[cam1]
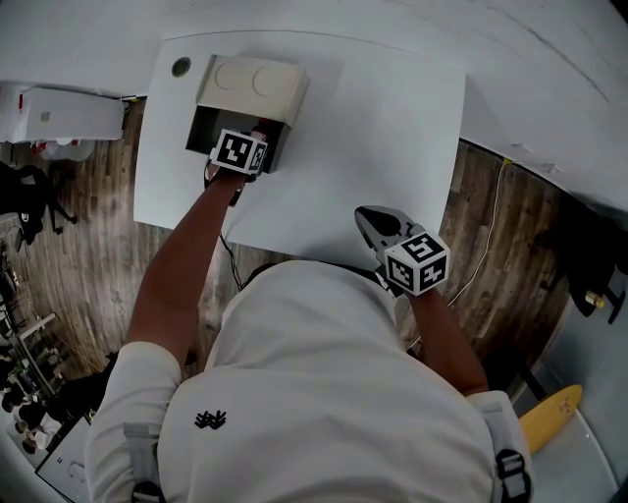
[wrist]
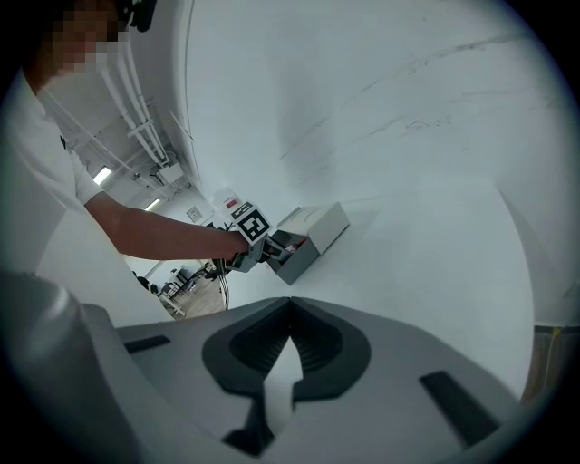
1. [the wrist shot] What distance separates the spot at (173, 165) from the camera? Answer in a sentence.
The spot at (173, 165) lies at roughly 237.7 centimeters from the camera.
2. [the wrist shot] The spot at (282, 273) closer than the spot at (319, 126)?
Yes
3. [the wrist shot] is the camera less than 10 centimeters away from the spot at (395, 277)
No
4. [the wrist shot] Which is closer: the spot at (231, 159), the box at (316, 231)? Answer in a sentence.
From the camera's viewpoint, the closer of the spot at (231, 159) and the box at (316, 231) is the box at (316, 231).
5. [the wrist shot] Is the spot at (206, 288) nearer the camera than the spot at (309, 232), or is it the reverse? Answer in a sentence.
Between the spot at (206, 288) and the spot at (309, 232), the one more in the foreground is the spot at (309, 232).
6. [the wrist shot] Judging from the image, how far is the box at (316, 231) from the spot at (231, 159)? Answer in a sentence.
A string stretched from the box at (316, 231) to the spot at (231, 159) would measure 101.0 centimeters.
